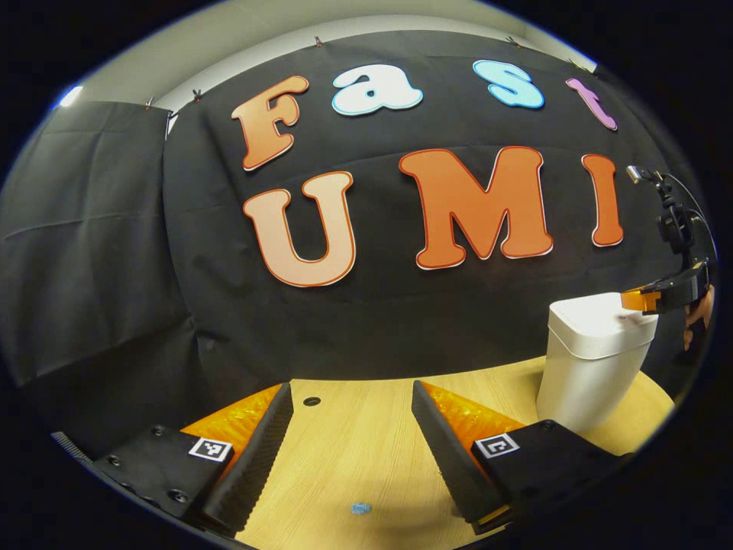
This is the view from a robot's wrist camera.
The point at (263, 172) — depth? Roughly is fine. Roughly 0.59 m.
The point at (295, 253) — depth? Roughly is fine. Roughly 0.62 m.
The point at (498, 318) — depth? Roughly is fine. Roughly 0.54 m.
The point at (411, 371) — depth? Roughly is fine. Roughly 0.62 m.
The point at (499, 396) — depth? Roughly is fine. Roughly 0.48 m.
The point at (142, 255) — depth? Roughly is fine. Roughly 0.49 m.
